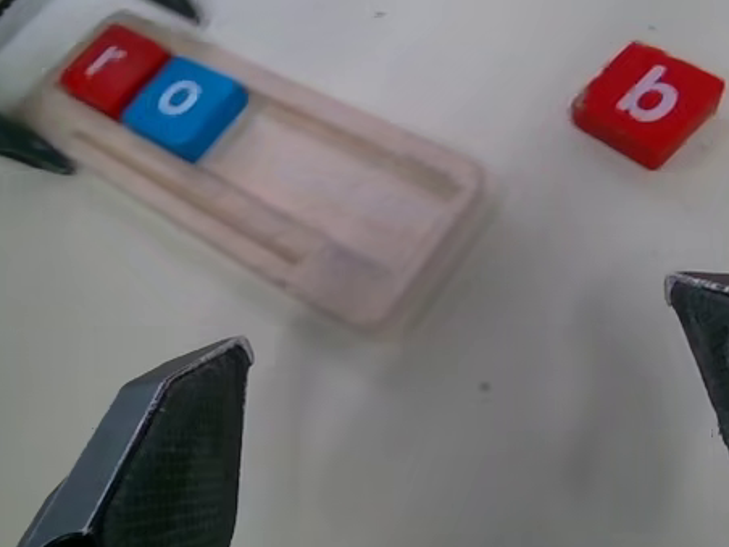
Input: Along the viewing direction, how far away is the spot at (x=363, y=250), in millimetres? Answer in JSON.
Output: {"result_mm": 172}
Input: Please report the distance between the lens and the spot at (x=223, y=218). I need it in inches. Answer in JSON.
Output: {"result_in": 7.4}
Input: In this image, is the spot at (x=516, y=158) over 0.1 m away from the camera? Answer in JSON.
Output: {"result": true}
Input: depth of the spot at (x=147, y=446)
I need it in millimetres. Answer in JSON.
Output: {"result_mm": 70}
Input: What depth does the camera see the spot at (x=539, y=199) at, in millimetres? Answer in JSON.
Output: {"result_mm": 171}
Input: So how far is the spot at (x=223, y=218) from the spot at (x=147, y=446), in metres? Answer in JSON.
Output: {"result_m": 0.124}
